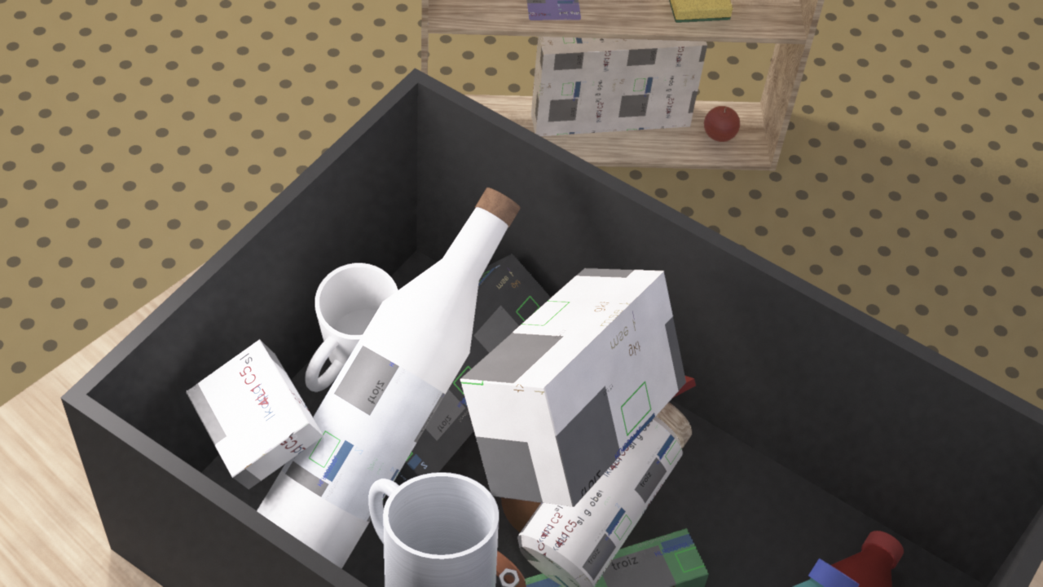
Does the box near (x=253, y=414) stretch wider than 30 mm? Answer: yes
